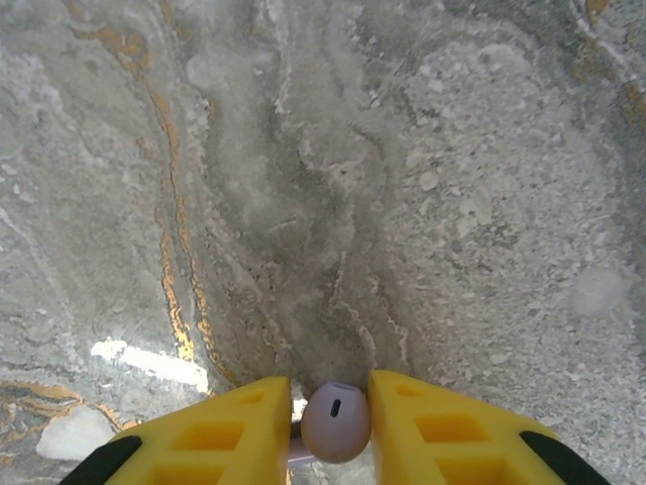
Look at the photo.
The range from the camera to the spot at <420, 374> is 9.4 cm.
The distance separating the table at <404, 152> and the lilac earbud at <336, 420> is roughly 5.8 cm.
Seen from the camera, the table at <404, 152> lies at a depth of 8.2 cm.
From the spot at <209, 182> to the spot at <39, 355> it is 5.7 cm.
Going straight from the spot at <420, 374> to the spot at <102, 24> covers 10.0 cm.
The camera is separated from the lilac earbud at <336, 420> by 8.3 cm.
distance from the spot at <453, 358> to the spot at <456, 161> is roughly 4.6 cm
